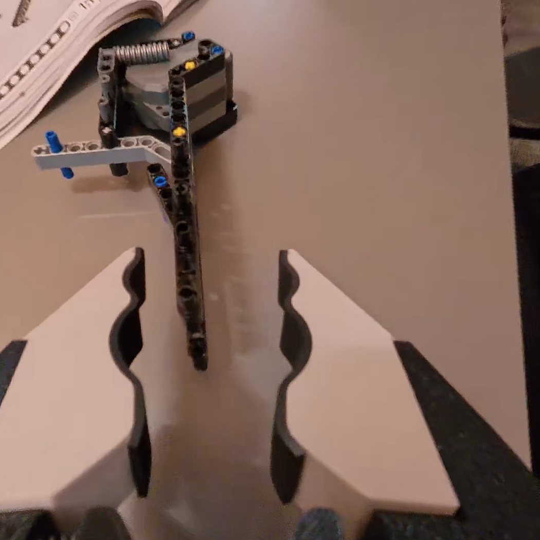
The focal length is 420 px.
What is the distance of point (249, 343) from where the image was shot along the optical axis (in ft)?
0.60

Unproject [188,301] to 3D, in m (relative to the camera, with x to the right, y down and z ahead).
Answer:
(-0.030, 0.012, 0.143)

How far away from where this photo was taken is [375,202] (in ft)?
0.73

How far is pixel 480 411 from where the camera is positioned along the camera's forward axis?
7.15 inches

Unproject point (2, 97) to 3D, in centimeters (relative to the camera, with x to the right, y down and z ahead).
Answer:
(-15.1, -9.5, 22.0)

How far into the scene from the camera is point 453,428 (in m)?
0.08

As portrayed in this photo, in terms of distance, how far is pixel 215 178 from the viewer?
0.714ft

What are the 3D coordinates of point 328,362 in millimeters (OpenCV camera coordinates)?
(11, 20, 90)

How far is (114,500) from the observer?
0.07m

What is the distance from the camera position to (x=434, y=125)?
24.8 cm

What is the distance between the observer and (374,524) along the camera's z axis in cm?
6.3

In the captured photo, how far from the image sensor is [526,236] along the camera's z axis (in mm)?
246
